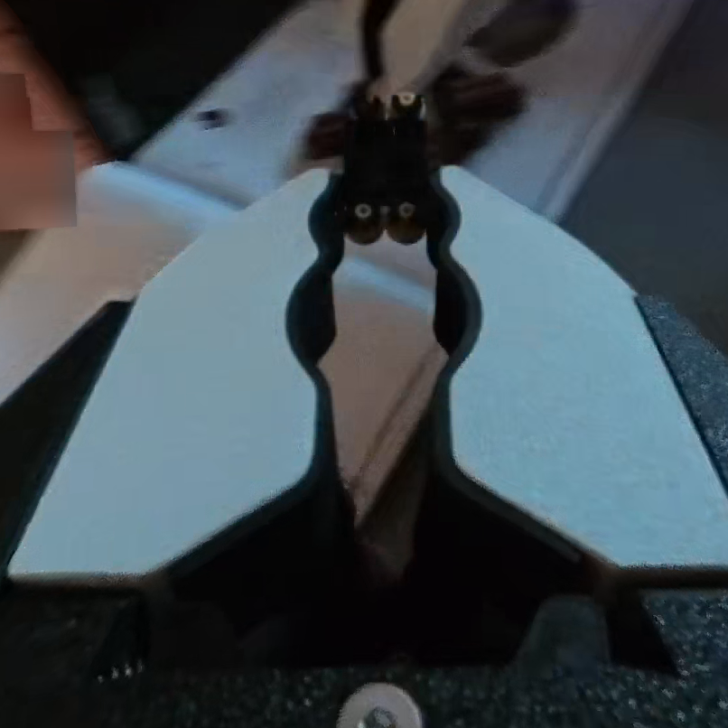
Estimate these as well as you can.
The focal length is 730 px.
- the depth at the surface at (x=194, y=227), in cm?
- 26.9cm from the camera.
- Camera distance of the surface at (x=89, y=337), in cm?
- It's 9.1cm away.
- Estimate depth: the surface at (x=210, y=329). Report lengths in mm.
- I'd say 91mm.
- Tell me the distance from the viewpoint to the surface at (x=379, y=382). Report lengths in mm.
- About 224mm.
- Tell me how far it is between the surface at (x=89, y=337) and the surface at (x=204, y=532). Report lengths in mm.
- Close to 33mm.
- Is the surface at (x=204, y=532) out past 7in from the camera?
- no
